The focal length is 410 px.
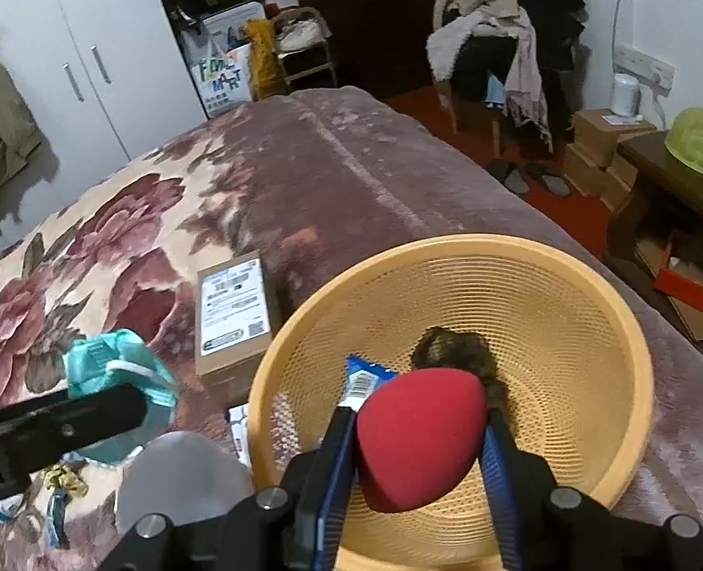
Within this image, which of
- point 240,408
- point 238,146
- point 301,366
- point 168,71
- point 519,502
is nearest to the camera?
point 519,502

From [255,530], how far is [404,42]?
2.586 metres

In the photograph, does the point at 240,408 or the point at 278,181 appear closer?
the point at 240,408

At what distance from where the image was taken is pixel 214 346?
0.386 m

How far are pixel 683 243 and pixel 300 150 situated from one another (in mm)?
1019

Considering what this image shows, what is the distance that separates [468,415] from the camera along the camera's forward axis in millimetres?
100

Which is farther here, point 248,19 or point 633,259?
point 248,19

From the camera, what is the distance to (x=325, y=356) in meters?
0.349

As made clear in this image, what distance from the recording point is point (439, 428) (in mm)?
98

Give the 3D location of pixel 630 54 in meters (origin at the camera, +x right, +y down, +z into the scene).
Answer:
(0.932, -0.862, 1.028)

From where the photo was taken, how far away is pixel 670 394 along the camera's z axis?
0.277 metres

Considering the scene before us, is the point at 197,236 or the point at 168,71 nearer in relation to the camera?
the point at 197,236

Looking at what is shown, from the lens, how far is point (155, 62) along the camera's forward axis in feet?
4.524

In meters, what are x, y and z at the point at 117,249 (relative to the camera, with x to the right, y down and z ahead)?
(-0.497, -0.085, 0.764)

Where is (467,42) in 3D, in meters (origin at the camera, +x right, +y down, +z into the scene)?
(0.385, -0.907, 1.268)

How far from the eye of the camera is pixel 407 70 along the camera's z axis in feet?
7.395

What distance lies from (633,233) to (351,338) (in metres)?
0.956

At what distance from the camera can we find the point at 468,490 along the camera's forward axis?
275 millimetres

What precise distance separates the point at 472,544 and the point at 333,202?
19.52 inches

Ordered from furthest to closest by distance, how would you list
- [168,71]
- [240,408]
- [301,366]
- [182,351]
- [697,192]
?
[168,71] > [697,192] > [182,351] > [240,408] > [301,366]

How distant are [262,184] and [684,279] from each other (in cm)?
99.8

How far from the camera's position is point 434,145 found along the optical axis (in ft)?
2.406

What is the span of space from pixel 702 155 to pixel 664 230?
0.350 meters
